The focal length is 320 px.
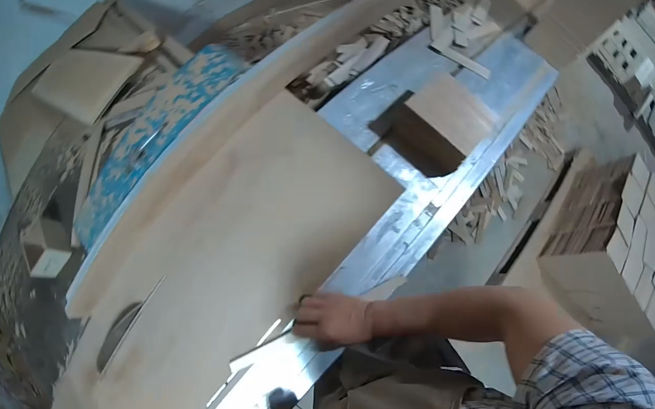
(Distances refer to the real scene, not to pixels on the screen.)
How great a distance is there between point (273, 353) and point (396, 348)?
29.5 cm

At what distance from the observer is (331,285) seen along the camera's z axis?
58.7 centimetres

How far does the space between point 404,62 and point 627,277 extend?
1.18 m

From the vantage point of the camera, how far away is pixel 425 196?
640 mm

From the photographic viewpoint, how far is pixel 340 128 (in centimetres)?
66.4

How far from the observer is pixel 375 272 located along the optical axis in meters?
0.60

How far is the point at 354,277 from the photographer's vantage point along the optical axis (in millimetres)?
593

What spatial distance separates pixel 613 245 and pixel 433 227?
0.91 metres

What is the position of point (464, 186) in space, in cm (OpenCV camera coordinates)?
(29.6, -4.4, 64.1)

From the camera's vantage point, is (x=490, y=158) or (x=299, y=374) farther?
(x=490, y=158)

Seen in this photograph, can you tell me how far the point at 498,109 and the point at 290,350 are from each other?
0.75 metres

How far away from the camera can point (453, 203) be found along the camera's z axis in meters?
0.63

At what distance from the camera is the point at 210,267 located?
59.6 cm

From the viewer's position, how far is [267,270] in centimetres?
60.1

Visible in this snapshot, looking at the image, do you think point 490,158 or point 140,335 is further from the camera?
point 490,158

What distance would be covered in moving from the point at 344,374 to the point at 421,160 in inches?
17.95

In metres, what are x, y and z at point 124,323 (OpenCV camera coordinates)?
(-0.469, 0.243, 0.562)

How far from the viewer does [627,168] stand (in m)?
1.03

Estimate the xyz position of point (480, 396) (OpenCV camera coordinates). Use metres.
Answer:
(0.172, 0.220, 0.282)

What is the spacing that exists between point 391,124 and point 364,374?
50.0 cm
